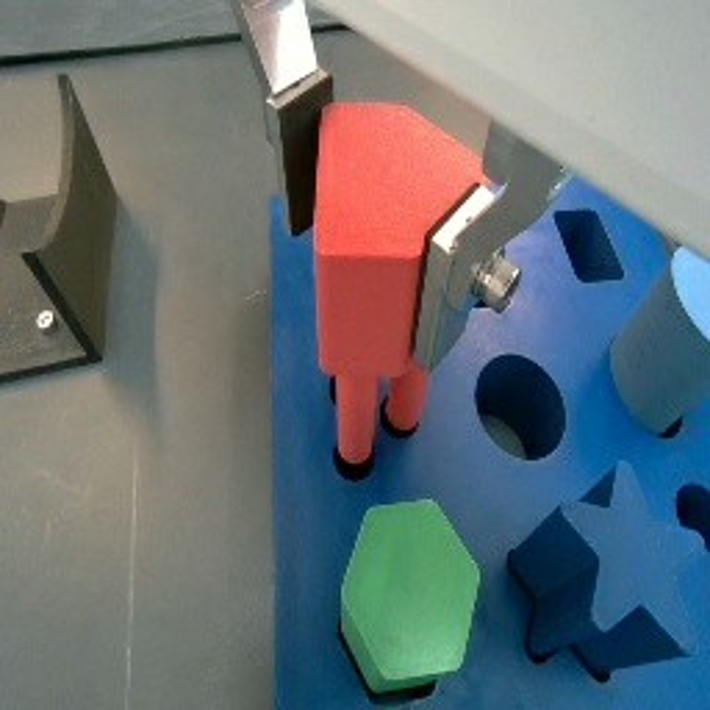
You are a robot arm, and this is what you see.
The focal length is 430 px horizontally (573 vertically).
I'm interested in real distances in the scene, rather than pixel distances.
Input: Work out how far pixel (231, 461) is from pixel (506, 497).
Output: approximately 14.7 cm
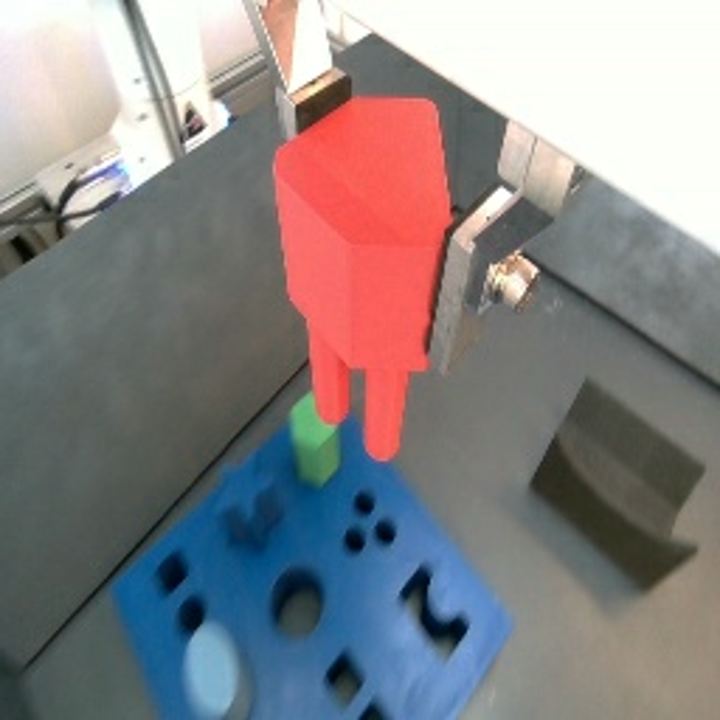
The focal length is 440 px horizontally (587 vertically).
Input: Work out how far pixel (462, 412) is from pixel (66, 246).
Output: approximately 40.2 cm
